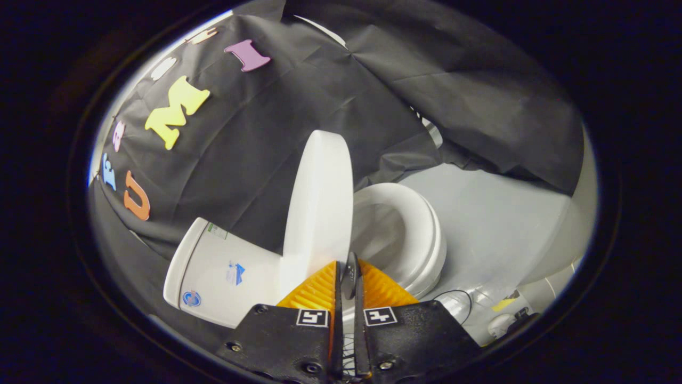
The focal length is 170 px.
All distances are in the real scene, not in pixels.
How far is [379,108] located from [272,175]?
0.756 m

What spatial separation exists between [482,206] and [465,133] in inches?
13.08

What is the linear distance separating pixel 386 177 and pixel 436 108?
0.688 meters

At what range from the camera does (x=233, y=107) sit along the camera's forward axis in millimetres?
616

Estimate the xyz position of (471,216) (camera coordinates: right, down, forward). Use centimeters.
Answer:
(47.1, 9.4, 51.2)

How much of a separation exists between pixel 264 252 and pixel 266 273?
0.366 ft

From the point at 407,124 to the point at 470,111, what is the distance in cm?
54.2

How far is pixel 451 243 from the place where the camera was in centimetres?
50.2

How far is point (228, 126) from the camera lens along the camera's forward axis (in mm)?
660

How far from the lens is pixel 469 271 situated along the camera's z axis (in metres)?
0.368

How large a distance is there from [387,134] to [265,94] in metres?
0.758

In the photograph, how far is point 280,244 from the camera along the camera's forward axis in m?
1.173

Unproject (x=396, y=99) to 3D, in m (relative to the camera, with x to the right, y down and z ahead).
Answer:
(0.284, -0.615, 0.796)

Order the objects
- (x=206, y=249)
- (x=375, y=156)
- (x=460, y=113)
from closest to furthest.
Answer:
(x=206, y=249) < (x=460, y=113) < (x=375, y=156)

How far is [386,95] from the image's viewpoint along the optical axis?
30.59 inches

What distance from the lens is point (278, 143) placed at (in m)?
0.846

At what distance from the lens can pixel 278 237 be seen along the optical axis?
1.143 m

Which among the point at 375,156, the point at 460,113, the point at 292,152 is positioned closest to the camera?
the point at 460,113

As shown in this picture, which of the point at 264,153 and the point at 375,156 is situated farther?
the point at 375,156

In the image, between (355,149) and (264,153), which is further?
(355,149)

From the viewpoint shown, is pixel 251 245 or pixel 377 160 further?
pixel 377 160

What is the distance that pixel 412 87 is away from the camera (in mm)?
528

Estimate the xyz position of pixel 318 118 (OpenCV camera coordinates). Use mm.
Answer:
(-149, -478, 852)
